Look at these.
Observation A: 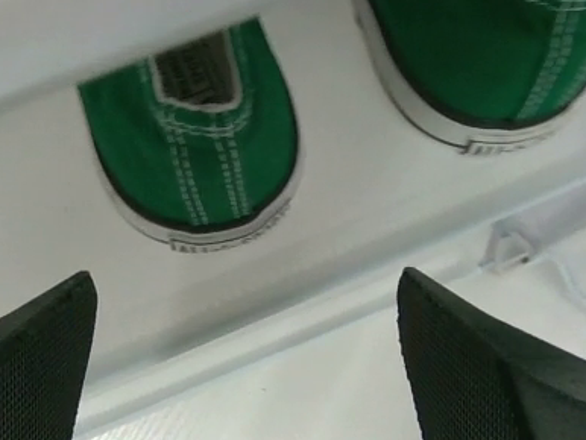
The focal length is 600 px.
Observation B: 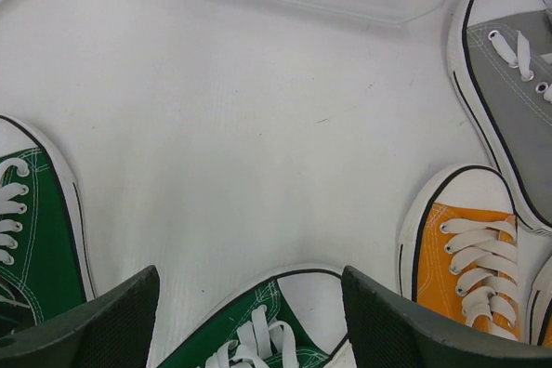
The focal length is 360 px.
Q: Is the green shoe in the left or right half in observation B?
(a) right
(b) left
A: b
